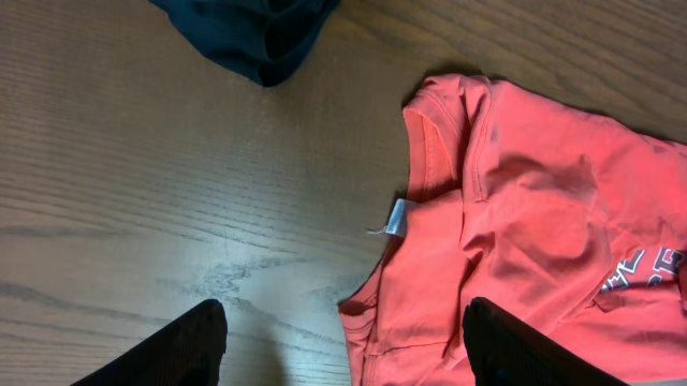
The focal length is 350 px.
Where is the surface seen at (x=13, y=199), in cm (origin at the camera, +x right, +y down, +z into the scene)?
(-23.6, 0.4, 24.4)

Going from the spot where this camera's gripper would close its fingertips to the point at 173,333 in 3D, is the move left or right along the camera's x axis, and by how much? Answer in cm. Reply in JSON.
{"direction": "left", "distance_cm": 3.5}

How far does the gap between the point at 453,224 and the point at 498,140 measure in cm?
8.2

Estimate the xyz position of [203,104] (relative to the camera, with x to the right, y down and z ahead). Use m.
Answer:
(-0.106, -0.066, 0.257)

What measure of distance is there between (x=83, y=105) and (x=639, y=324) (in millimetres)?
547

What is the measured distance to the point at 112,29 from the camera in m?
0.238

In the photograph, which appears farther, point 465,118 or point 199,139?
point 465,118

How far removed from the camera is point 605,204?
1.069 ft

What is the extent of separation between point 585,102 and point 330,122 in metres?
0.237

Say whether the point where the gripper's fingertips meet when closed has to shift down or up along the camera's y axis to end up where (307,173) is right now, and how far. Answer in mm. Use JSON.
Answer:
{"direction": "up", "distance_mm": 50}

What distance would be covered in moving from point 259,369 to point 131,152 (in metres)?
0.206

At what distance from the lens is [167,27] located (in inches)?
9.62

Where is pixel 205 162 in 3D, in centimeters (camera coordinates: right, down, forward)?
(-10.7, -2.4, 26.4)

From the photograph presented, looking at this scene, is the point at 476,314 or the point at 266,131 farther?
the point at 266,131

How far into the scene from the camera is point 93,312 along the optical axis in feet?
0.879

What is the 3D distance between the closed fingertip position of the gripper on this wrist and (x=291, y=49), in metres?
0.186

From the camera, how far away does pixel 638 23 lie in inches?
12.30

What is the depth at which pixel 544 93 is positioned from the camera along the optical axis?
30.7 centimetres

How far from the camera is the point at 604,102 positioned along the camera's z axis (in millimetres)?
320

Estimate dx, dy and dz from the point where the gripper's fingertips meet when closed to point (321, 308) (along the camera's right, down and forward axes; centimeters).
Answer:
(-2.0, 6.6, 20.7)

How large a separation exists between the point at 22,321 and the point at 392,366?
0.973 feet

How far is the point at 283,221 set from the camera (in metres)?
0.284

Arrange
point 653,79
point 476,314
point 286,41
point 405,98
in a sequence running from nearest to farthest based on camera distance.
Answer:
point 476,314, point 286,41, point 405,98, point 653,79

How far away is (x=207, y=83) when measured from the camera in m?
0.256

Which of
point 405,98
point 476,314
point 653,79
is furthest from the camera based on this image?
point 653,79

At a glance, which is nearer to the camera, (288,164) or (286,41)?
(286,41)

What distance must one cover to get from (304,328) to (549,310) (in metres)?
0.220
